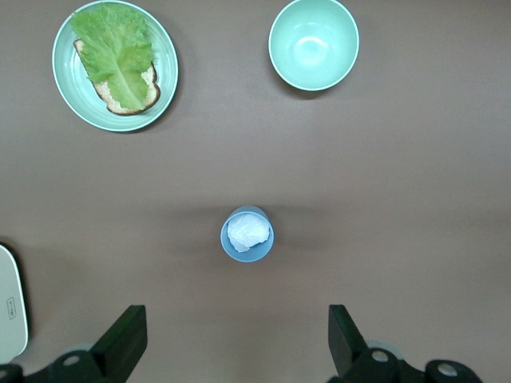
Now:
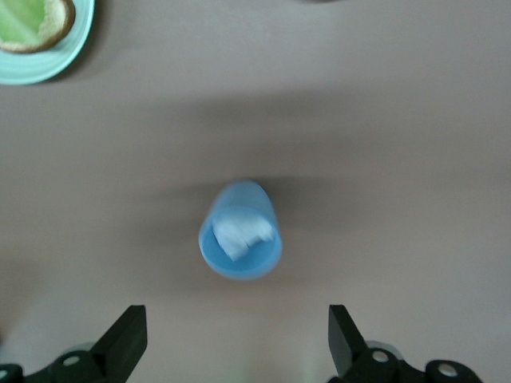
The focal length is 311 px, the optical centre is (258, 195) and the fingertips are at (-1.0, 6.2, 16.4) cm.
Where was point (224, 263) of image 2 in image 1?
[233, 250]
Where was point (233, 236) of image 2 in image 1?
[241, 233]
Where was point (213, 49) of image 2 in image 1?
[238, 120]
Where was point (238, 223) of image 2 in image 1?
[245, 223]
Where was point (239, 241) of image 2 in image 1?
[244, 239]
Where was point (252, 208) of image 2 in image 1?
[256, 215]
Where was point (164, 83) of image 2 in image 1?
[205, 137]
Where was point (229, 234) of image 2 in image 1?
[238, 232]
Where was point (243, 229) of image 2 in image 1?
[249, 227]
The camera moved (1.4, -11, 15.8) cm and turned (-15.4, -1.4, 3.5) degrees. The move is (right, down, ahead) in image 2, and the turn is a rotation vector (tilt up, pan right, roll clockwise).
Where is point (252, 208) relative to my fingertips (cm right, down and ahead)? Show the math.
Match in image 1: (256, 215)
Lens distortion: small
Corrected for the turn = (256, 215) rotated by (15.4, 1.4, -3.5) degrees = (262, 130)
Parallax in y = 130 - 208 = -78 px
Pixels from centre = 130 - 195 = -65 px
Depth = (focal length * move down - pixels from centre * move ahead) / parallax = (311 * (-11) - (-65) * 15.8) / (-78) = (-3421 - (-1027)) / (-78) = -2394 / (-78) = 30.7 cm
Right of the camera = (x - centre x) * depth / focal length = (252 - 258) * 30.7 / 311 = -0.6 cm
Down from the camera = (y - centre y) * depth / focal length = (208 - 195) * 30.7 / 311 = 1.3 cm
Offset = (right, down, depth) - fingertips = (-0.6, 1.3, 30.7) - (-1.0, 6.2, 16.4) = (0.4, -4.9, 14.3) cm
Between the fingers? no
